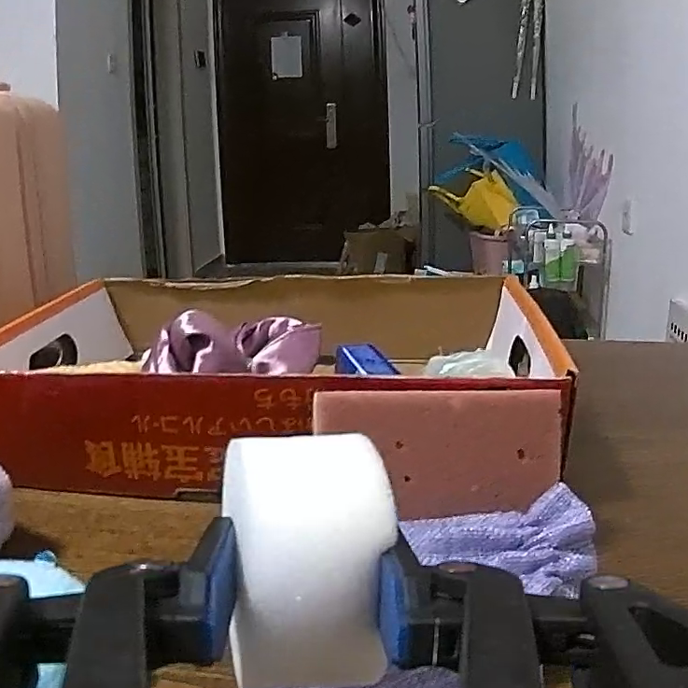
If the purple satin scrunchie were perfectly sharp in this shot, would any blur on the white foam cylinder seen at (310, 504) come from it being in front of the focus or behind the focus?
in front of the focus

If the image is revealed gradually from the bottom up, which of the purple satin scrunchie or the white foam cylinder seen at (310, 504) appears first?
the white foam cylinder

A person stands opposite the camera, facing it. Is 'reach left from the purple satin scrunchie' the right advice for getting the white foam cylinder seen at (310, 504)?
yes

Which is safer from a crop that removes the bottom part of the photo, the white foam cylinder seen at (310, 504) or the purple satin scrunchie?
the purple satin scrunchie

Compared with the left side of the image, does the right side show more or less of the purple satin scrunchie?
less

